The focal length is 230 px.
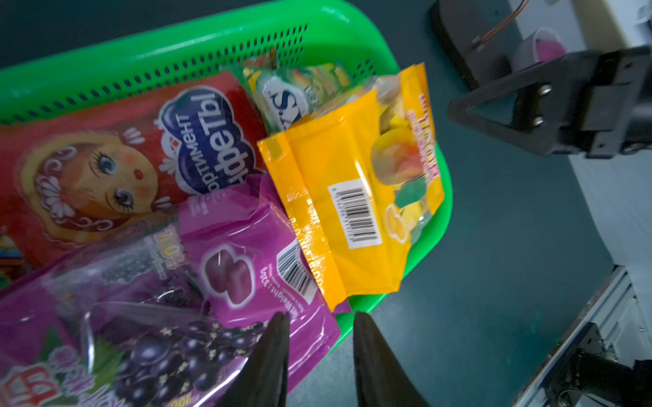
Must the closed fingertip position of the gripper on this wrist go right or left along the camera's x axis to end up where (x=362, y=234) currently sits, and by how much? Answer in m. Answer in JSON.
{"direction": "right", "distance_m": 0.027}

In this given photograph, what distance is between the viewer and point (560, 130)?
16.4cm

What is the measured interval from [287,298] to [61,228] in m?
0.138

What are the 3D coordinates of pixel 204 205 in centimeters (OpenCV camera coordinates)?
(-7.0, 0.4, 13.5)

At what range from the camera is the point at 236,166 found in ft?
0.589

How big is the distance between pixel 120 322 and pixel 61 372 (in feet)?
0.075

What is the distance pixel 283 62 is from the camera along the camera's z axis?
0.253 meters

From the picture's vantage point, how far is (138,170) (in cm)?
15.0

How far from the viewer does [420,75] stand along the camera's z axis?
0.681 feet

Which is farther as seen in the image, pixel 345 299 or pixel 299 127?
pixel 345 299

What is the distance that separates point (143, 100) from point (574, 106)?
11.92 inches

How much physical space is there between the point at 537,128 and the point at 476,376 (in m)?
0.374

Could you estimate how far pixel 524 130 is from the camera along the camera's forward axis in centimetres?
17.8

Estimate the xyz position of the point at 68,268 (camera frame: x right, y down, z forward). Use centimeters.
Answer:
(-11.7, 3.0, 10.4)

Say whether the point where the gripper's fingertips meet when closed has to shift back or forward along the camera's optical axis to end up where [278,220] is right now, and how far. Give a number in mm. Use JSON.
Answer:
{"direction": "forward", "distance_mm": 53}

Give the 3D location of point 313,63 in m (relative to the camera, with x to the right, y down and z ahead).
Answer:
(-0.011, -0.149, 0.268)

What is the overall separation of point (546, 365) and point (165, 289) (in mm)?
627

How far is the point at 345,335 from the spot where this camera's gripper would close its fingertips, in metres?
0.108

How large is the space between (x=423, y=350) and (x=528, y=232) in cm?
31.5

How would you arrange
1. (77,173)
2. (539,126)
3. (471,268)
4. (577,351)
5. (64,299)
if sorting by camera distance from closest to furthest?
(64,299) → (77,173) → (539,126) → (471,268) → (577,351)

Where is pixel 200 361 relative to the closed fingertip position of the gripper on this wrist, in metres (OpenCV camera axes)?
(-0.064, 0.029, 0.023)

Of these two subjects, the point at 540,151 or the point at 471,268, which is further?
the point at 471,268

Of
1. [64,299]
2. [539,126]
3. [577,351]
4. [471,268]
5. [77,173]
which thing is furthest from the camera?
[577,351]

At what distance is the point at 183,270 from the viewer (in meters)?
0.116

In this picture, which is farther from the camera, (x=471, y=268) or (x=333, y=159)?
(x=471, y=268)

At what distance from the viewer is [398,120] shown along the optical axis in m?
0.185

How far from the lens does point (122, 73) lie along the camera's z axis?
165 mm
